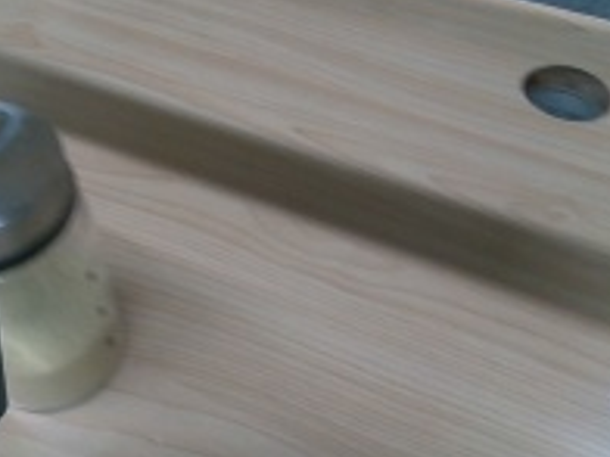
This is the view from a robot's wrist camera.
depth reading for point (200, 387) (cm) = 25.8
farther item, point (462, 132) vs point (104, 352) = point (462, 132)
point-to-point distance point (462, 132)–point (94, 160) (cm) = 18.8
